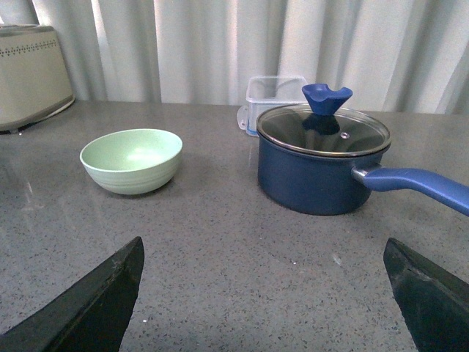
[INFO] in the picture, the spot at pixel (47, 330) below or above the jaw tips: below
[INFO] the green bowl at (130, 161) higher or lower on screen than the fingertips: higher
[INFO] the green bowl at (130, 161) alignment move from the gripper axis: left 17cm and down 13cm
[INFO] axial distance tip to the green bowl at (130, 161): 33cm
